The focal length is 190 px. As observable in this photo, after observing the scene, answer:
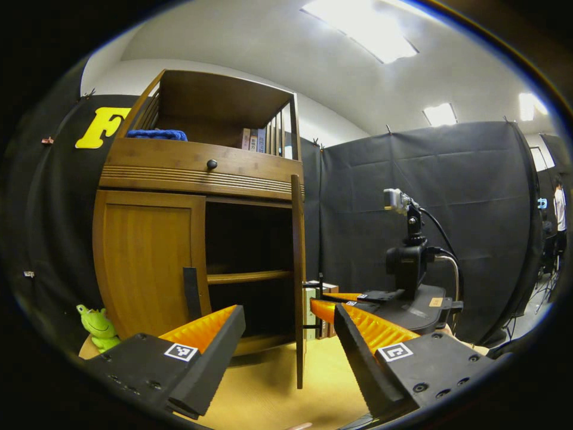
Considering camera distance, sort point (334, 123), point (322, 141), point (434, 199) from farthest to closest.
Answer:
point (334, 123), point (322, 141), point (434, 199)

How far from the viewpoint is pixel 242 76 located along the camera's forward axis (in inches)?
55.87

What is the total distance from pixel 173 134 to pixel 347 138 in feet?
7.629

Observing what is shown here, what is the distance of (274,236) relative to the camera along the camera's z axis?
0.717 m

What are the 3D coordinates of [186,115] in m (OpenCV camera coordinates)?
(-0.498, -0.566, 0.739)

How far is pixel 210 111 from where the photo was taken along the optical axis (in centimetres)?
75.6

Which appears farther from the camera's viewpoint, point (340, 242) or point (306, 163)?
point (306, 163)

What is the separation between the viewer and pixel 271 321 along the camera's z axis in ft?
2.181

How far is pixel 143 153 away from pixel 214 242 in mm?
504

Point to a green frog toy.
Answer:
(97, 326)

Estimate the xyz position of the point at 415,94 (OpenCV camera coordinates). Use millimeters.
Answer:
(1684, -1790, 1575)

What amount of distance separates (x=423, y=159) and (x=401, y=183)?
267 mm

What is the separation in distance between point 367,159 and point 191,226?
4.488 feet

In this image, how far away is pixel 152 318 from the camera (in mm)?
320

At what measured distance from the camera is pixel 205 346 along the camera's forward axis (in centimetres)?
7.5

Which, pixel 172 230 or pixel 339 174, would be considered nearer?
pixel 172 230

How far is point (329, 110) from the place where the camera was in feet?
7.112

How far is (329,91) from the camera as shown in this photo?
1.858 metres
